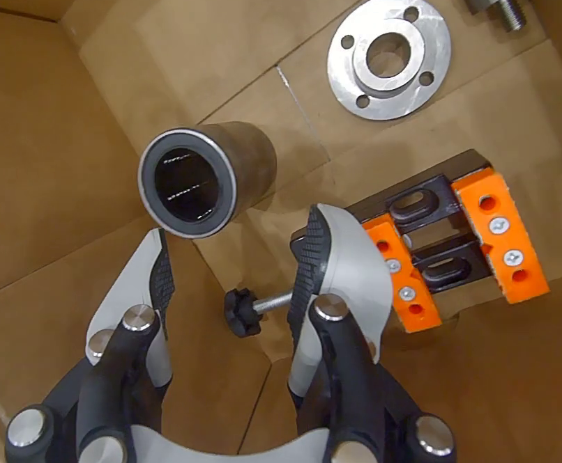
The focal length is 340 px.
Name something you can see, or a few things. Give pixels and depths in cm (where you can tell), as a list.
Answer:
- flange (388, 56): 18.3 cm
- bearing (203, 181)
- orange vise (454, 236): 20.5 cm

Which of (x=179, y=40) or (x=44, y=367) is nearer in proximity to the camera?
(x=44, y=367)

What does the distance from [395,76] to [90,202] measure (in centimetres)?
18.2

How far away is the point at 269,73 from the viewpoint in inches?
7.80

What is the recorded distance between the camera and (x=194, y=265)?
240 millimetres

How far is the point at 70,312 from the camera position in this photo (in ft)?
0.514

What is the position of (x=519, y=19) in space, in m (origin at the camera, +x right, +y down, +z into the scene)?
(0.106, -0.094, 0.155)

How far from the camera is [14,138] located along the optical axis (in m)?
0.157

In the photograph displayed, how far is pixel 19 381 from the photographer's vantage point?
0.419ft

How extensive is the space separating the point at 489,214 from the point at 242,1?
6.69 inches

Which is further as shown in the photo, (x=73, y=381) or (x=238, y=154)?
(x=238, y=154)

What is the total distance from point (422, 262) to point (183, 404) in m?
0.153

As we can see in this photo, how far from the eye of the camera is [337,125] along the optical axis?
7.94 inches

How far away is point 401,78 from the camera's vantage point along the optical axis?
0.174 meters

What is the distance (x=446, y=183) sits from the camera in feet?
0.587

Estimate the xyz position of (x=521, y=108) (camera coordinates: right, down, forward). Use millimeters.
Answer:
(122, -62, 183)

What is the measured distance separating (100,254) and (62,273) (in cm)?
2.7

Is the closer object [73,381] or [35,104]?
[73,381]
